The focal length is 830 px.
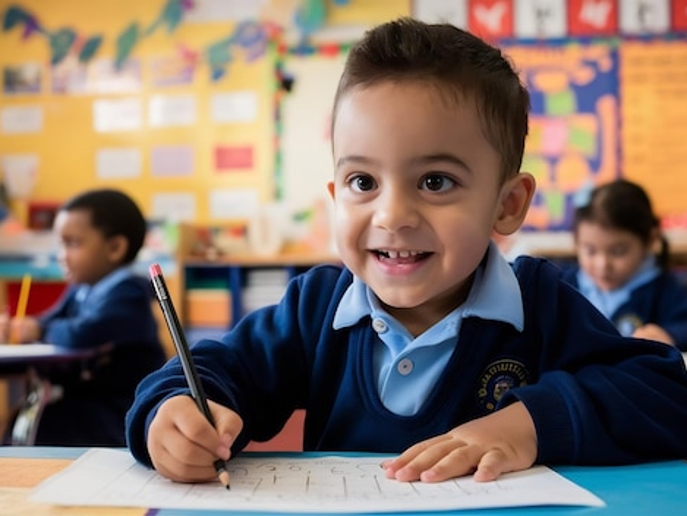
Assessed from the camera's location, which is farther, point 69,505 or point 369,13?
point 369,13

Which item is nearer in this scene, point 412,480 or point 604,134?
point 412,480

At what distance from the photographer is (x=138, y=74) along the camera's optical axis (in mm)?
4525

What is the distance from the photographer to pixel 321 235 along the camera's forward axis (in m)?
4.32

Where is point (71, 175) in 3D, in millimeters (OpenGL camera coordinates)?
(-1501, 456, -4575)

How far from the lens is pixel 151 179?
454 cm

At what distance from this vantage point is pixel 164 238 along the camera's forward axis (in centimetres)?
426

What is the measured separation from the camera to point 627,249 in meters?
2.44

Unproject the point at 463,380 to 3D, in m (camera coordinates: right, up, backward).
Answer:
(0.12, -0.12, -0.83)

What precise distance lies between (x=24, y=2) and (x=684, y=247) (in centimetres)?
365

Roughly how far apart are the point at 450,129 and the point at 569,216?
3565 millimetres

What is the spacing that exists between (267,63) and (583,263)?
2.46 meters

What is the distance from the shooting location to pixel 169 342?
4.19 metres

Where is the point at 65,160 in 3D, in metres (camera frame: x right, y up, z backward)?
(-1.54, 0.54, -4.58)

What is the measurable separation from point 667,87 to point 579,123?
45cm

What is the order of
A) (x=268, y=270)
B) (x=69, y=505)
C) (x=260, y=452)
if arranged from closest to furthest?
(x=69, y=505), (x=260, y=452), (x=268, y=270)

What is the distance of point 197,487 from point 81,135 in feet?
14.0

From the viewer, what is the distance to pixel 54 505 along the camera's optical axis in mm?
537

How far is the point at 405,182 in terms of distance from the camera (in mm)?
766

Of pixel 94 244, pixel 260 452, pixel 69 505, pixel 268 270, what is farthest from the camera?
pixel 268 270

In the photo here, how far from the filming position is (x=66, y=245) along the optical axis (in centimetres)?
259

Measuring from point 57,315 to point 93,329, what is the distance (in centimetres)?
47

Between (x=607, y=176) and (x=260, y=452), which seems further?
(x=607, y=176)
